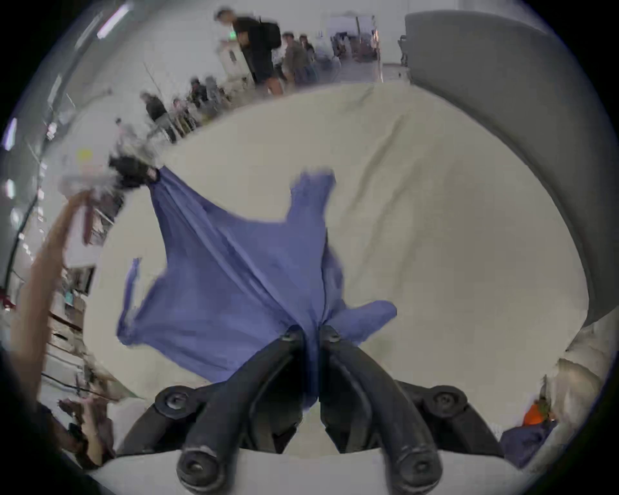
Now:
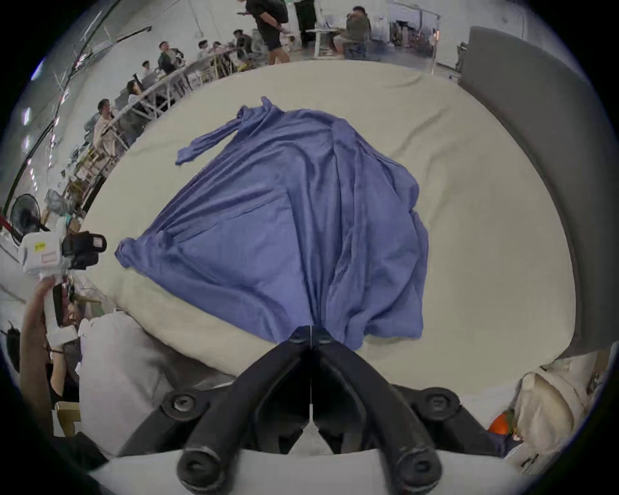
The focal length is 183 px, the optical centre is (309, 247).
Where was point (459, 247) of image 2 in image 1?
[438, 303]
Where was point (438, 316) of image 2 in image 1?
[424, 378]
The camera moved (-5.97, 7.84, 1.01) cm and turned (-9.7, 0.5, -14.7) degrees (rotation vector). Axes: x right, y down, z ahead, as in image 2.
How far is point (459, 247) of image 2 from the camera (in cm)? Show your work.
Match in image 1: (438, 303)
Lens distortion: too large to triangulate
Depth ~ 19.7 cm
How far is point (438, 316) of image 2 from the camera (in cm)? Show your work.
Match in image 1: (424, 378)
Lens distortion: too large to triangulate
Depth ~ 17.8 cm
